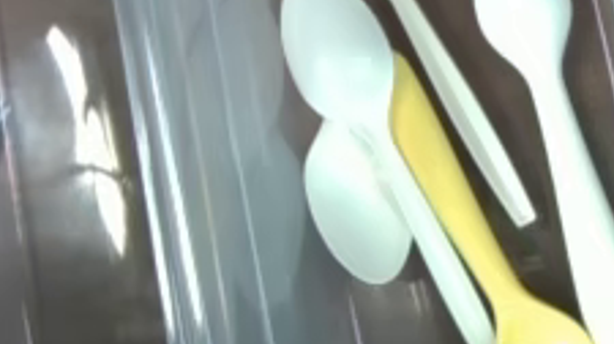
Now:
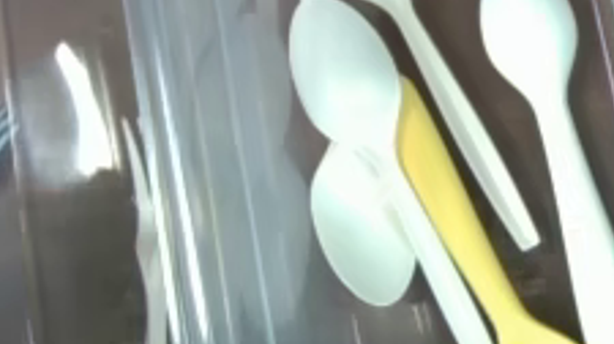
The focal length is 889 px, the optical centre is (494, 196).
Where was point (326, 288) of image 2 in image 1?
[321, 266]
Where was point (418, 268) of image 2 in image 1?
[414, 246]
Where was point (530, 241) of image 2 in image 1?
[527, 218]
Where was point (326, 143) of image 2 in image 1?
[319, 121]
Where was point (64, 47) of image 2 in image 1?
[54, 29]
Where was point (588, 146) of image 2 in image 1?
[584, 122]
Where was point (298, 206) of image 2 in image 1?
[292, 185]
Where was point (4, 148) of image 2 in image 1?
out of view
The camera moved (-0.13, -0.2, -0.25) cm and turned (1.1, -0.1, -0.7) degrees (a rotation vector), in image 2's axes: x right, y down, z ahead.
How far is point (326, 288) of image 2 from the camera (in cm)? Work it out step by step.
In image 1: (321, 266)
Lens distortion: small
Without the rotation = (321, 266) rotated by (-1.1, 0.1, 0.7) degrees = (321, 281)
Disparity in y = 281 - 288 = -7 px, too small to triangulate
Depth by eye: about 33.5 cm
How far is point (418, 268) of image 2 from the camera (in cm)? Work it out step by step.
In image 1: (414, 246)
Lens distortion: small
Without the rotation = (414, 246) rotated by (-1.1, 0.1, 0.7) degrees = (415, 262)
Disparity in y = 262 - 268 = -6 px, too small to triangulate
Depth by eye: about 33.0 cm
